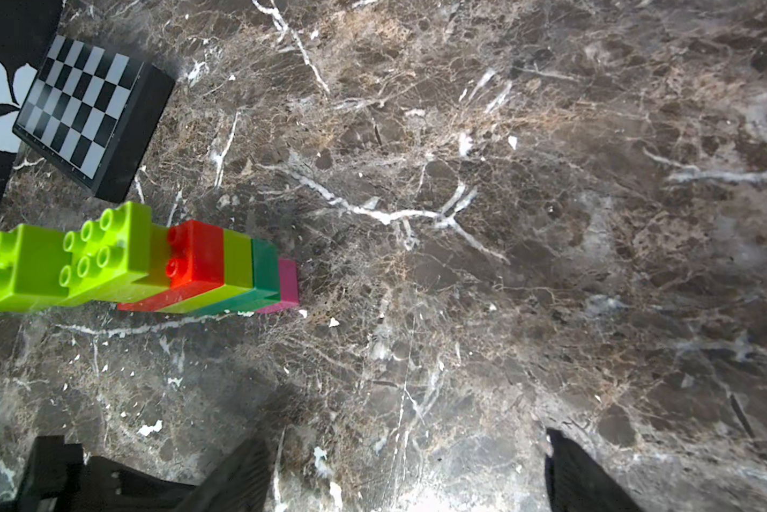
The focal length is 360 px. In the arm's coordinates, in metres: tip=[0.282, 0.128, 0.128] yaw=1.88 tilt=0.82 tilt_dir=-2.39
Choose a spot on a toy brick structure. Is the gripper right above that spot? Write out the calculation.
Toy brick structure: pixel (199, 268)
Spot straight below the gripper: (495, 400)
Error right in the picture ≈ -0.128 m
Error up in the picture ≈ 0.062 m
Picture right, in the arm's axes = (cos(yaw), sin(yaw)) = (cos(1.88), sin(1.88)) = (-0.304, 0.953)
Picture up, in the arm's axes = (-sin(yaw), cos(yaw)) = (-0.953, -0.304)
Move = error right × picture right + error up × picture up = -0.128 × (-0.304, 0.953) + 0.062 × (-0.953, -0.304) = (-0.020, -0.141) m
New position = tip + move = (0.282, 0.128) + (-0.020, -0.141) = (0.262, -0.013) m
Length of the move = √((-0.020)² + (-0.141)²) = 0.142 m
Lined up (within 0.02 m)? 0.142 ≥ 0.02, so no
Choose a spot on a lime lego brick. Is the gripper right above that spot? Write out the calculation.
Lime lego brick: pixel (24, 256)
Spot straight below the gripper: (495, 400)
Error right in the picture ≈ -0.178 m
Error up in the picture ≈ 0.061 m
Picture right, in the arm's axes = (cos(yaw), sin(yaw)) = (cos(1.88), sin(1.88)) = (-0.304, 0.953)
Picture up, in the arm's axes = (-sin(yaw), cos(yaw)) = (-0.953, -0.304)
Move = error right × picture right + error up × picture up = -0.178 × (-0.304, 0.953) + 0.061 × (-0.953, -0.304) = (-0.004, -0.188) m
New position = tip + move = (0.282, 0.128) + (-0.004, -0.188) = (0.278, -0.060) m
Length of the move = √((-0.004)² + (-0.188)²) = 0.188 m
Lined up (within 0.02 m)? 0.188 ≥ 0.02, so no
